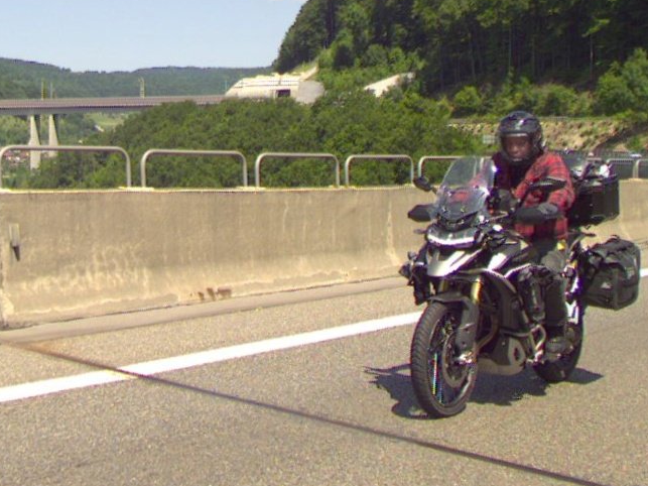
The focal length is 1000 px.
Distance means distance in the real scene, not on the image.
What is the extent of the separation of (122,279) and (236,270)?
1711 millimetres

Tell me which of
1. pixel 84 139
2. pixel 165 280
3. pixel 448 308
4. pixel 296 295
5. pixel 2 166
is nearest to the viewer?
pixel 448 308

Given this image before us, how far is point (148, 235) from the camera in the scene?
10099mm

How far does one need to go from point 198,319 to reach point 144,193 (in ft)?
5.01

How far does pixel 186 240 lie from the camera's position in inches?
415

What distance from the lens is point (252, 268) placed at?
11.3 meters

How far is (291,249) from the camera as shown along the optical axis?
12015mm

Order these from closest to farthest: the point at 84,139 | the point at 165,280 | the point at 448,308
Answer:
the point at 448,308
the point at 84,139
the point at 165,280

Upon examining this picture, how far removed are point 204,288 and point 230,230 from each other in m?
0.86

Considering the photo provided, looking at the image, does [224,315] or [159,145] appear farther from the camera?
[159,145]

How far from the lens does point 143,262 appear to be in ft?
32.8

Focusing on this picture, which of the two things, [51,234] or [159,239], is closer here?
[51,234]

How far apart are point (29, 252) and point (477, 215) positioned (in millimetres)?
4274

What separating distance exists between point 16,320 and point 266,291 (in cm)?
323

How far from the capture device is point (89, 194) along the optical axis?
9.43m

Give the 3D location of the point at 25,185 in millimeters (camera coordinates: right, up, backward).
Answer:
(-2679, 483, -8781)

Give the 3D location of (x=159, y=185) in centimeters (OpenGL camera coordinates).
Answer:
(-167, 56, -1024)

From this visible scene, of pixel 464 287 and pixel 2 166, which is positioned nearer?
pixel 464 287

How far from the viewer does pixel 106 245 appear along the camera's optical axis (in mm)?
9617

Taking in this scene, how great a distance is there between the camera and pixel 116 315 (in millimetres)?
9099

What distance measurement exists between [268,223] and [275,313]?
201cm

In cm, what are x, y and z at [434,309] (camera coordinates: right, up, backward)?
(62, -37, -633)

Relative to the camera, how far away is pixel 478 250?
20.7ft
